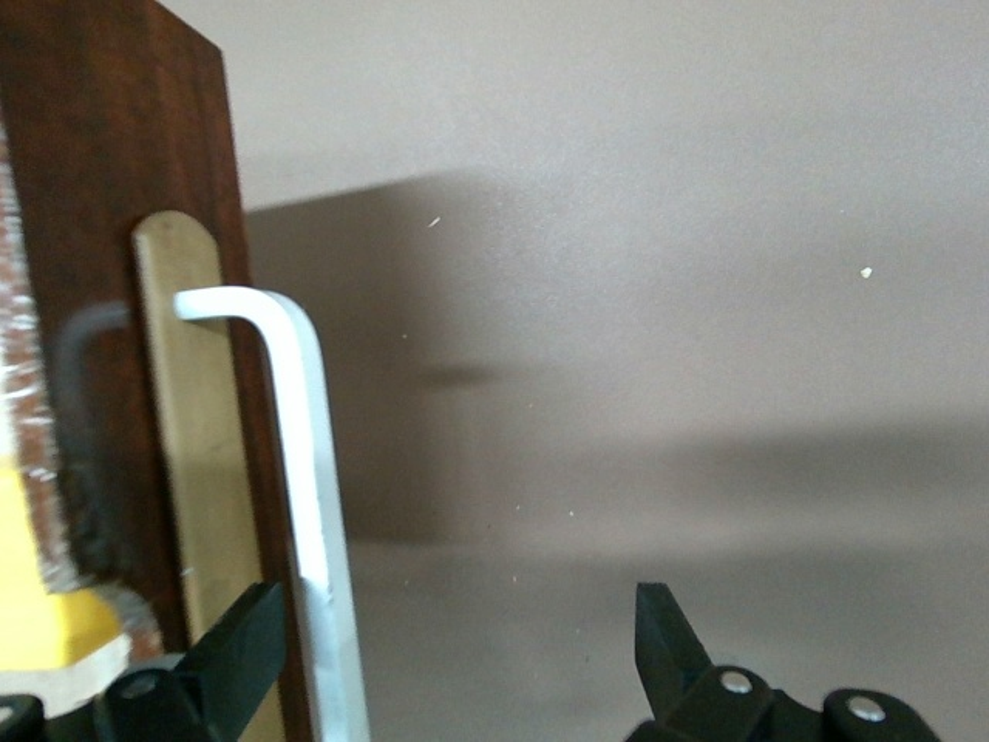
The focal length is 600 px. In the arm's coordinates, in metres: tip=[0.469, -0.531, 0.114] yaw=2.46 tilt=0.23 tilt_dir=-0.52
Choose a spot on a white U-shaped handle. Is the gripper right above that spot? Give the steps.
White U-shaped handle: at (331, 656)
Going straight down, the gripper lands at: (536, 476)
Gap right in the picture ~ -0.028 m
Gap up in the picture ~ -0.006 m
Picture right, in the arm's axes = (cos(yaw), sin(yaw)) = (cos(2.46), sin(2.46)) = (-0.777, 0.630)
Picture up, in the arm's axes = (-sin(yaw), cos(yaw)) = (-0.630, -0.777)
Move = gap right * picture right + gap up * picture up = -0.028 * (-0.777, 0.630) + (-0.006) * (-0.630, -0.777) = (0.026, -0.013) m
New position = tip + move = (0.469, -0.531) + (0.026, -0.013) = (0.495, -0.544) m
Distance to move = sqrt(0.026**2 + (-0.013)**2) = 0.029 m
Lined up (within 0.02 m)? 0.029 >= 0.02, so no
